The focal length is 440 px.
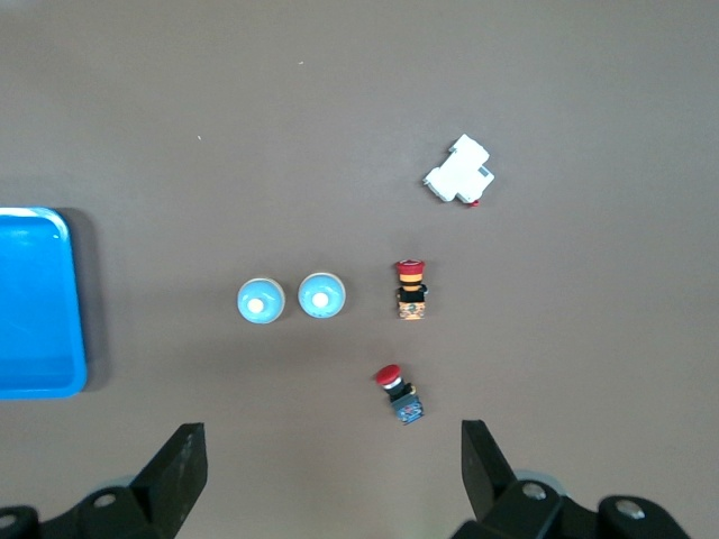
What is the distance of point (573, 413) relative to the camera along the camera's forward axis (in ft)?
2.056

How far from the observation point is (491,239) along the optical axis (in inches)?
23.37

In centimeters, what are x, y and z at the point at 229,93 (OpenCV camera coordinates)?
(-17.5, -23.5, 57.1)

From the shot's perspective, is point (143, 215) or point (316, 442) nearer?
point (143, 215)

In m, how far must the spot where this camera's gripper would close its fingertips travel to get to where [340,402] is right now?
0.483

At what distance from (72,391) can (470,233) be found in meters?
0.588

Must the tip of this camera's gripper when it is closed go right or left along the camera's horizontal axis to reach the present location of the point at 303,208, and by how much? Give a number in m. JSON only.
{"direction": "left", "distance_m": 0.068}

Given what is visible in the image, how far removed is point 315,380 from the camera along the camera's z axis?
24.57 inches

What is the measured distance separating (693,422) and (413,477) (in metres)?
0.415

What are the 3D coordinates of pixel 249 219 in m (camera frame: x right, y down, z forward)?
(-0.153, -0.071, 0.594)

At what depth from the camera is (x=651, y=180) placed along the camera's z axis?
22.81 inches

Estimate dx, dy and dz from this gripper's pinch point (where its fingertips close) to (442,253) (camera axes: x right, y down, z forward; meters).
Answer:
(0.120, -0.085, 0.433)

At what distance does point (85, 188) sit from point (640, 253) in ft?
2.515

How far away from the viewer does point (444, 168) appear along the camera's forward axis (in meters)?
0.550

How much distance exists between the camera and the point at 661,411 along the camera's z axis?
624mm

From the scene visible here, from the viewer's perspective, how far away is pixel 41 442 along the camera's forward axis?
642mm

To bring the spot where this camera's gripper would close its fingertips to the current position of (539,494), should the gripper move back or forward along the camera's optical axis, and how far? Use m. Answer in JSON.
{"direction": "back", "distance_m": 0.062}

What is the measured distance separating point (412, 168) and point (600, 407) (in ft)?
1.431

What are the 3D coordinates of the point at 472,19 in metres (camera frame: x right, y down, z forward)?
(0.142, -0.324, 0.554)

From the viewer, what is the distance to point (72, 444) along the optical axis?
642 millimetres

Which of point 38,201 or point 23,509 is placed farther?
point 38,201

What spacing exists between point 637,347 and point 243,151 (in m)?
0.613

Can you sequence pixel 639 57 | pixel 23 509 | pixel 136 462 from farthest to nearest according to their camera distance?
pixel 136 462 → pixel 639 57 → pixel 23 509

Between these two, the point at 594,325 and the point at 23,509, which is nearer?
the point at 23,509

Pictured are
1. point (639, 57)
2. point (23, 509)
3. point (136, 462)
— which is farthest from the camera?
point (136, 462)

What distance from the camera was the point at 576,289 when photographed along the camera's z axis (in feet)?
1.973

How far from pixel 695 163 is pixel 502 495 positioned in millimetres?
654
